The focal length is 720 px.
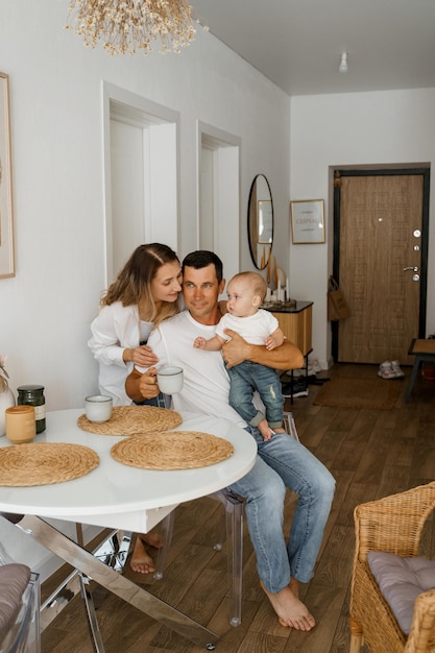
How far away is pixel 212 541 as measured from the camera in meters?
3.15

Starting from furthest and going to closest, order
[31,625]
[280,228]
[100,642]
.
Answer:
[280,228], [100,642], [31,625]

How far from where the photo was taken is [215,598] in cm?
267

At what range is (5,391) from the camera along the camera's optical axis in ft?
7.06

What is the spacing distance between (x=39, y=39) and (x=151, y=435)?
1.56m

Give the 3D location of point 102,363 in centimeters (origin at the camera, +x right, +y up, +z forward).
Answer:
(-49, -16, 307)

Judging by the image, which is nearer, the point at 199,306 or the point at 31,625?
the point at 31,625

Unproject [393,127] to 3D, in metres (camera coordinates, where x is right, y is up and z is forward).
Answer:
(1.61, 1.81, 6.53)

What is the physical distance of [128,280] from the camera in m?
2.96

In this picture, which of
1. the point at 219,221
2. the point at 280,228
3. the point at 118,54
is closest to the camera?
the point at 118,54

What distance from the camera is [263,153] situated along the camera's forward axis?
5852mm

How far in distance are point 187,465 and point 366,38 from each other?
12.4ft

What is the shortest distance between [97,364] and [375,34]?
2966mm

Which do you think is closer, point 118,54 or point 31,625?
point 31,625

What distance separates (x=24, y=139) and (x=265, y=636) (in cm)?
195

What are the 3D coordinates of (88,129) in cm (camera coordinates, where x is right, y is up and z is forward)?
(-55, 84, 305)

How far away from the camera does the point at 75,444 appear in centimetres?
208

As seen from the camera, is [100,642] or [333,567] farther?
[333,567]

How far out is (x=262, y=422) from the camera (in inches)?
104

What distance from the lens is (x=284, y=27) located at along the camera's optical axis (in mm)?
4453

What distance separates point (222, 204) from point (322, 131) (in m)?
1.99

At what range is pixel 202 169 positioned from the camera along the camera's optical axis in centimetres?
496

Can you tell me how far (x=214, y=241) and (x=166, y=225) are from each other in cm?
123
